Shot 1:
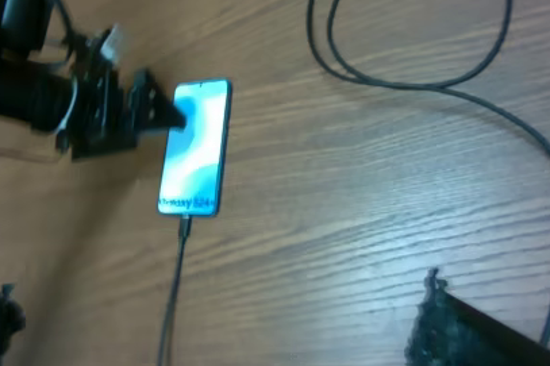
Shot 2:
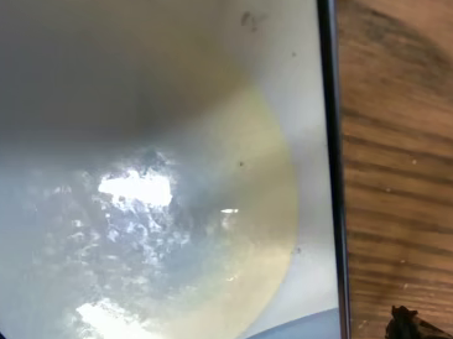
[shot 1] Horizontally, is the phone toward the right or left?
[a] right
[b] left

[b]

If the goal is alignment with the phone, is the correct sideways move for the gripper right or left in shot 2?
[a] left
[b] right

[a]

